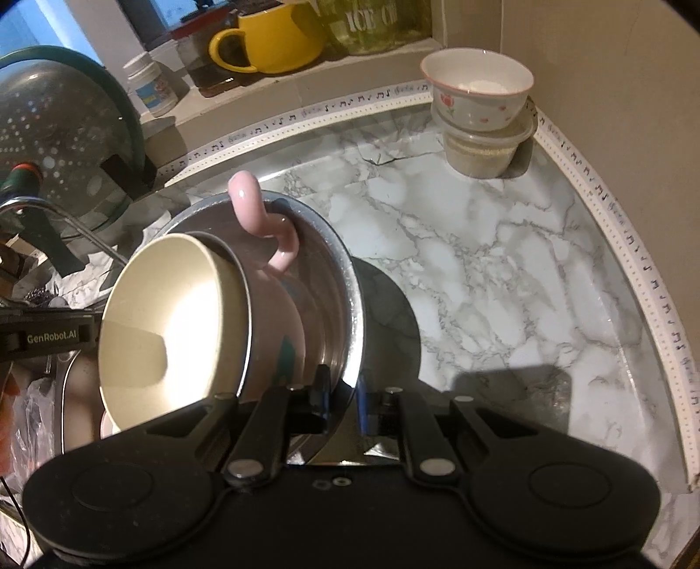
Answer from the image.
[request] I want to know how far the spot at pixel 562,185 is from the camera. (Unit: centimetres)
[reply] 26.5 centimetres
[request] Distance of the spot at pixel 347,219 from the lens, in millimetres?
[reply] 341 millimetres
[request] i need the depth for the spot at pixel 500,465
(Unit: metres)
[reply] 0.053 metres
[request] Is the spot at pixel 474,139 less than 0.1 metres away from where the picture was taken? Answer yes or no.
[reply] No
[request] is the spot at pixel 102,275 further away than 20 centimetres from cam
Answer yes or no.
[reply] Yes
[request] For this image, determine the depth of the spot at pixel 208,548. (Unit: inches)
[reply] 1.4 inches
